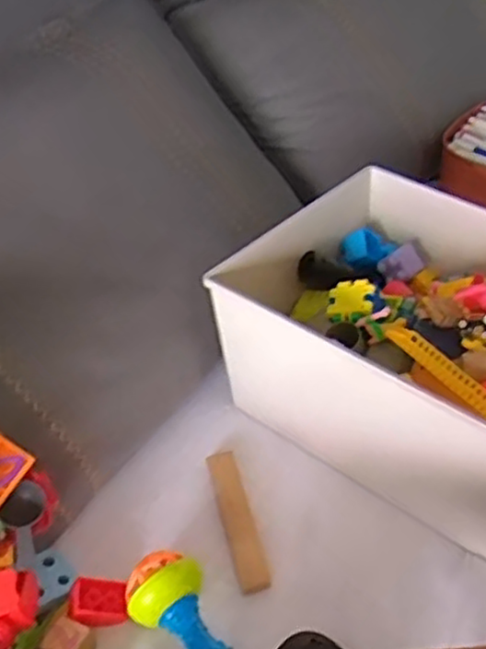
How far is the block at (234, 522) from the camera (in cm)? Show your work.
Opposite edges: (219, 451), (258, 592)
Physical size ≈ 13.9 cm
Size in pixels = √((258 − 219)² + (592 − 451)²) = 146 px
Focal length ≈ 710 px
Distance from the camera = focal length × physical size ÷ size in pixels = 710 × 13.9 ÷ 146 = 67.6 cm
